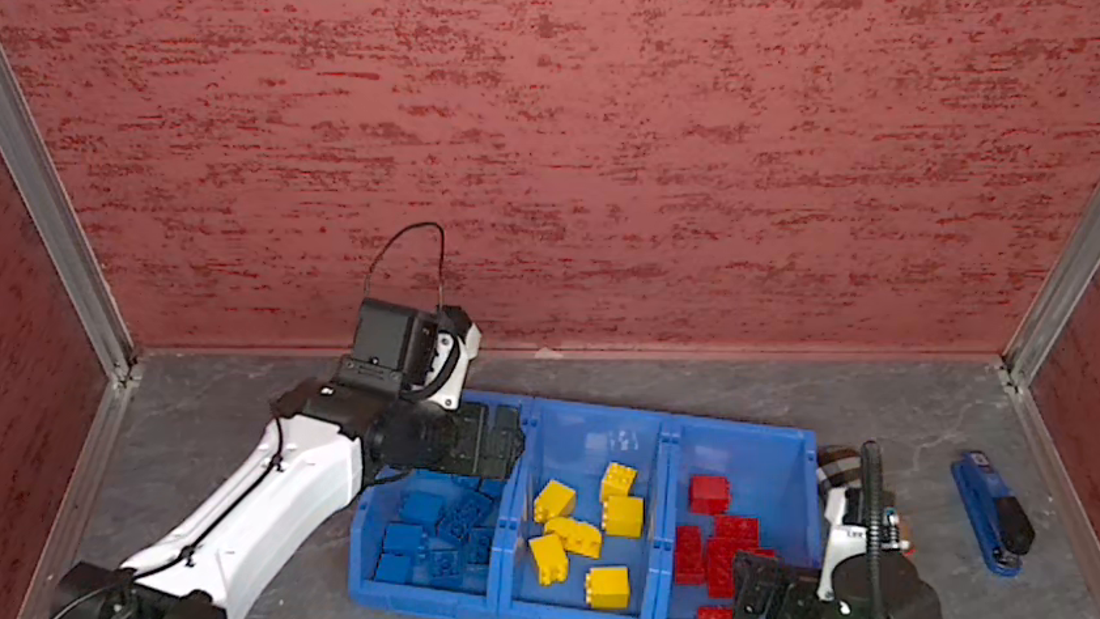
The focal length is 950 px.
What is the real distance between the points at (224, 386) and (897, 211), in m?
0.849
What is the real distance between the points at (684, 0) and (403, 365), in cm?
46.5
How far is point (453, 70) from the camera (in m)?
0.958
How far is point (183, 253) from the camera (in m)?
1.154
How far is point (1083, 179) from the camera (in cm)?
106.2
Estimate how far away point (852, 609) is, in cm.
63.7
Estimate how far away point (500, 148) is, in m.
1.027
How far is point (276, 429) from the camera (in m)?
0.636
